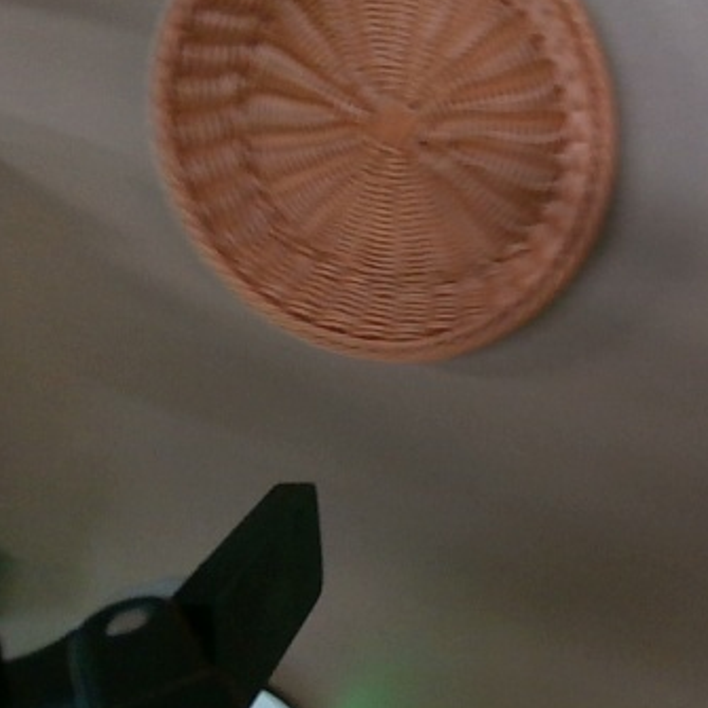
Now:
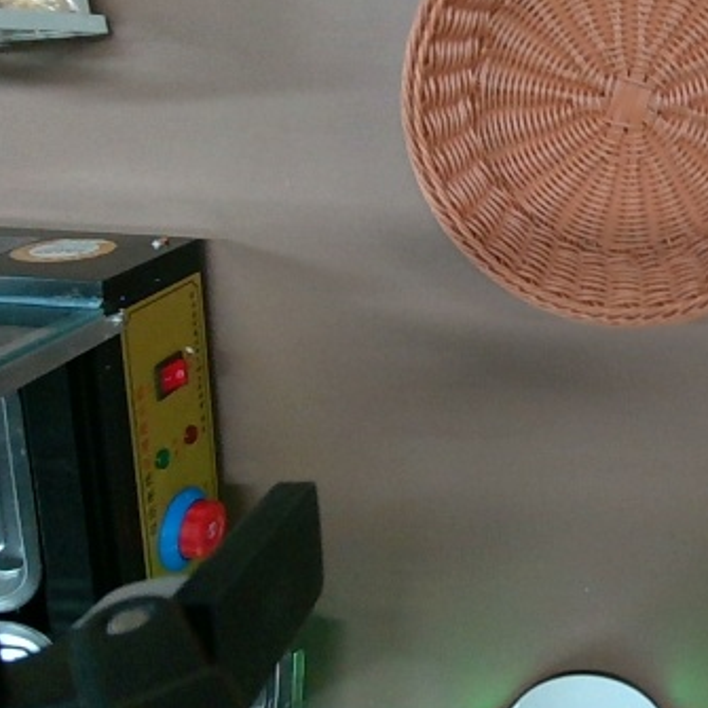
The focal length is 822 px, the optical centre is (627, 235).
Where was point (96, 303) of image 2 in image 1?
out of view
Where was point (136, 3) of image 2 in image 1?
out of view
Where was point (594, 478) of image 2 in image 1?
hidden
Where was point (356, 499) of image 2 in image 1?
[56, 442]
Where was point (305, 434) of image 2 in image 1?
[19, 363]
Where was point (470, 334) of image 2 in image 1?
[201, 311]
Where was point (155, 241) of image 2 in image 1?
out of view
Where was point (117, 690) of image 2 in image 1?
on the gripper
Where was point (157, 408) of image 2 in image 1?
out of view
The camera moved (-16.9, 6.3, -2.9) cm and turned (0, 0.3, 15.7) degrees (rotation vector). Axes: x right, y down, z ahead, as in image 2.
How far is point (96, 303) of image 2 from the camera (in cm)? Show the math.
In image 1: out of view, so can't triangulate
Depth ≈ 49.7 cm
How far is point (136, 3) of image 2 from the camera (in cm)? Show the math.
In image 1: out of view, so can't triangulate
Depth ≈ 57.5 cm
